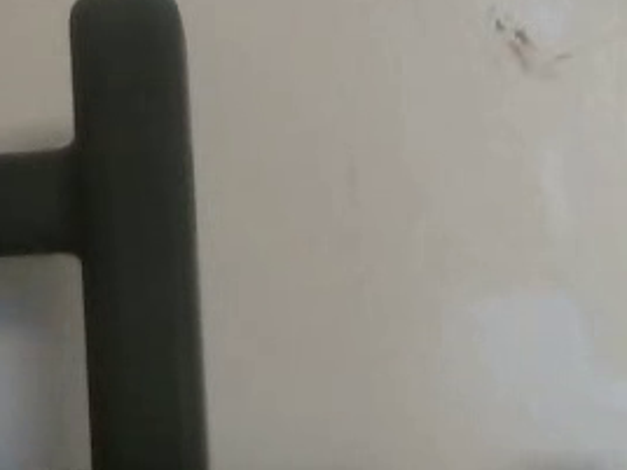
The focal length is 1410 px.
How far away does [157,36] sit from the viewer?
179 millimetres

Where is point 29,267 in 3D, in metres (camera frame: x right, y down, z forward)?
(-0.050, 0.006, 0.247)

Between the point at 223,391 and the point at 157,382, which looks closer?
the point at 157,382

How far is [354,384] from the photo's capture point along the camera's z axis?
0.243 m

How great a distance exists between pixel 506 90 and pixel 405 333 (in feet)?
0.146

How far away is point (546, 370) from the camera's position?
0.794 feet

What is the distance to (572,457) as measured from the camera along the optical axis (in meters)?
0.241

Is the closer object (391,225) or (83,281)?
(83,281)

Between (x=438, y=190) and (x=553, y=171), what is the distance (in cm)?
1.9

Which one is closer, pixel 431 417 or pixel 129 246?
pixel 129 246

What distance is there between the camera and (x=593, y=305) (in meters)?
0.243

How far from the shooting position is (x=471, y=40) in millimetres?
246

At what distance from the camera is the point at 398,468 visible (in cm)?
24.2

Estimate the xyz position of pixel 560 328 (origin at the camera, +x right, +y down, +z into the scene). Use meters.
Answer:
(0.041, 0.016, 0.242)

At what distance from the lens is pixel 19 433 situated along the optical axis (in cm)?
24.4

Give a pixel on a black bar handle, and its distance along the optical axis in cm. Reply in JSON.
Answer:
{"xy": [143, 309], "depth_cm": 17.5}

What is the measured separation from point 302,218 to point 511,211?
3.5cm
